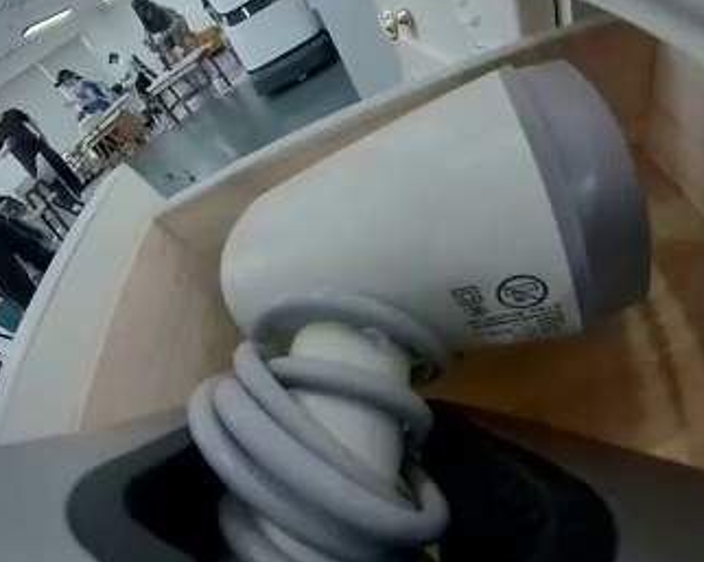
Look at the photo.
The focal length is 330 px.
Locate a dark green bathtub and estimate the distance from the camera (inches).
I can't find the dark green bathtub in this picture.

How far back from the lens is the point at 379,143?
Around 3.0 inches.

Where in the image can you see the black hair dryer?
I'd need a view that shows the black hair dryer, and this one doesn't.

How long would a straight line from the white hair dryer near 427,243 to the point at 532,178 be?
Around 1.0 inches.

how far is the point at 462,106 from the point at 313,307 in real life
Around 2.3 inches.

